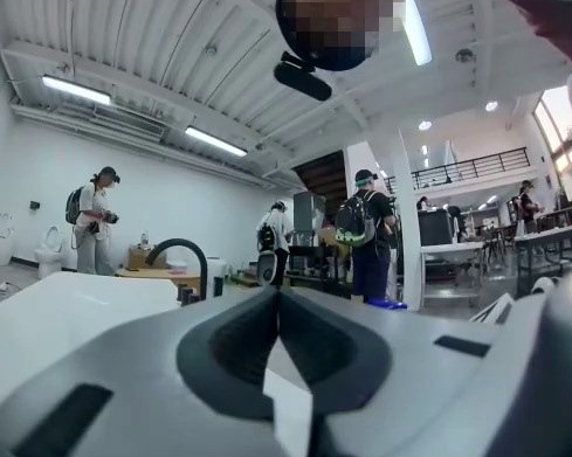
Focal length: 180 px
What's the z-distance of the black faucet near (x=204, y=272) from the camera?
Answer: about 1.8 feet
Given 5.3 feet, is the spot at pixel (x=293, y=129) nearer the camera than that? True or false?
Answer: false
What distance separates the spot at pixel (x=254, y=237) from the black faucet near (x=204, y=272)?
Answer: about 13.1 feet
Tell me if the spot at pixel (x=254, y=237) is beyond 23 feet from the camera. True or false?
Answer: false
Estimate the camera's range to the spot at pixel (x=125, y=106).
Answer: about 5.4 feet
